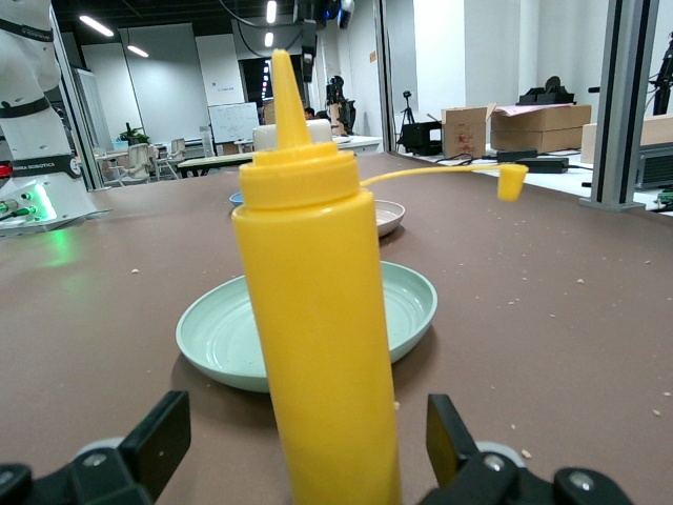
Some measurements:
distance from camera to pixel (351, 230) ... 4.7 in
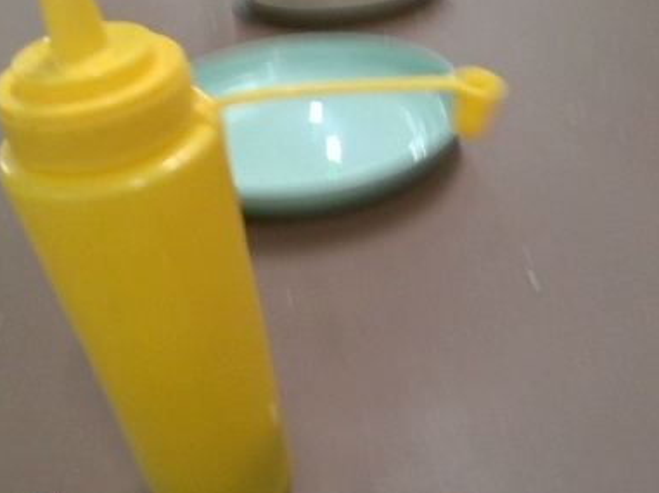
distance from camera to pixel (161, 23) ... 24.4 in
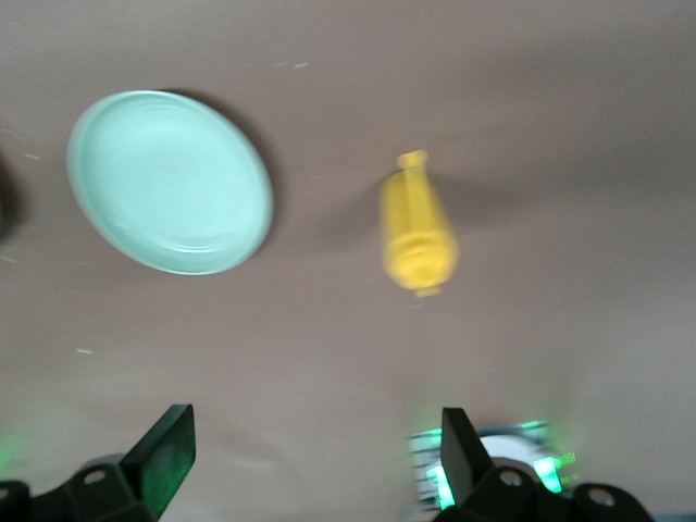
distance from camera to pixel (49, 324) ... 22.5 in
